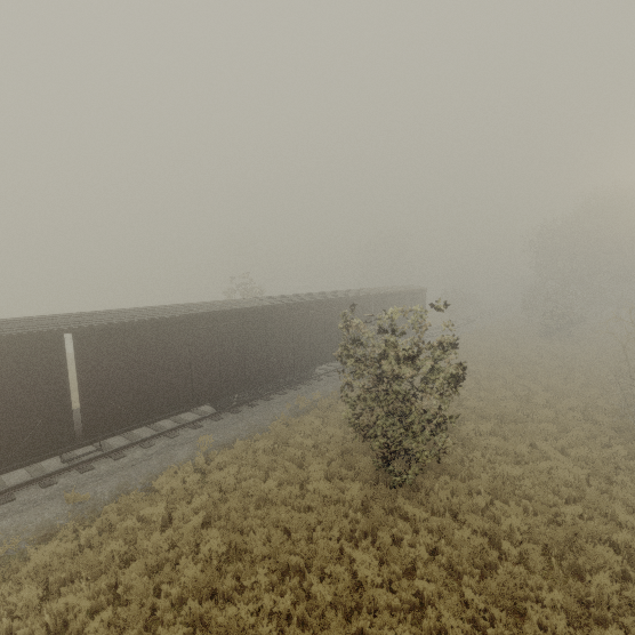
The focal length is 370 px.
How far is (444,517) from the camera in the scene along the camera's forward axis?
33.4 feet

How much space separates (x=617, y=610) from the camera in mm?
7154

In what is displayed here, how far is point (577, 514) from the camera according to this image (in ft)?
32.0

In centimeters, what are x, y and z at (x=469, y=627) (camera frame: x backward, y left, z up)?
(-657, -273, -556)

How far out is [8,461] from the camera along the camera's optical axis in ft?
31.2

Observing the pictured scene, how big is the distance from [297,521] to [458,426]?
374 inches

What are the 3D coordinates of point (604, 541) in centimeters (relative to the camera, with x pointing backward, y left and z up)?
(-910, -703, -551)

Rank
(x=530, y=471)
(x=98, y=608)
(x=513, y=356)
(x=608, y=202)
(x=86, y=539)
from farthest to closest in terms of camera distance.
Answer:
1. (x=608, y=202)
2. (x=513, y=356)
3. (x=530, y=471)
4. (x=86, y=539)
5. (x=98, y=608)

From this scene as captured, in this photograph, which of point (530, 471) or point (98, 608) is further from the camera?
point (530, 471)

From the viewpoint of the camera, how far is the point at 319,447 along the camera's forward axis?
14104 mm

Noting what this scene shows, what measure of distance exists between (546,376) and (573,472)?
11.5 metres

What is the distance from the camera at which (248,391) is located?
1683 centimetres

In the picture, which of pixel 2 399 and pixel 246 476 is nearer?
pixel 2 399

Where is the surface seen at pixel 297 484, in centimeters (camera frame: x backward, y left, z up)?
(-1155, 64, -533)

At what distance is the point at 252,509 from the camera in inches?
399

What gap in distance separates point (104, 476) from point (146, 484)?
4.66 feet

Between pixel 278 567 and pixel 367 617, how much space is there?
2230mm

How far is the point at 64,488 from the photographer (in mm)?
10745

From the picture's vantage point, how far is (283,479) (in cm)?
1170

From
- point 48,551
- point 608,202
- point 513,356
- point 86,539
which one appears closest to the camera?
point 48,551

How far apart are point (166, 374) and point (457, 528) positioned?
10294 millimetres

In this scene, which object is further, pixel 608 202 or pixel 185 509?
pixel 608 202
